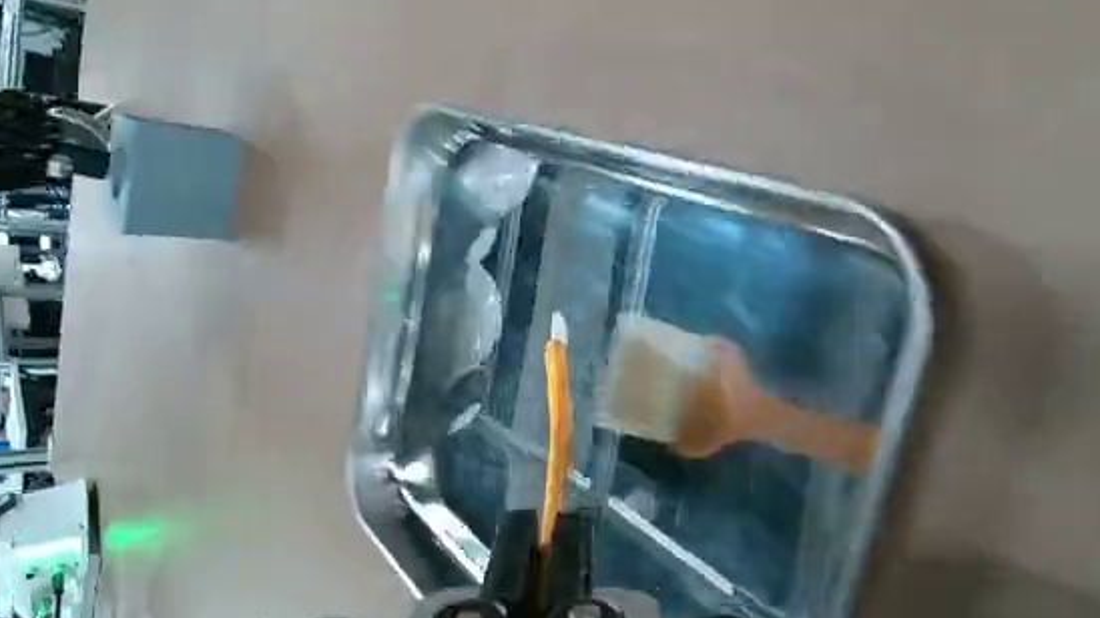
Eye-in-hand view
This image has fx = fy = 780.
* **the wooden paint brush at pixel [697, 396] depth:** 24 cm
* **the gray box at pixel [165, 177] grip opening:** 10 cm
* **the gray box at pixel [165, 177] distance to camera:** 61 cm
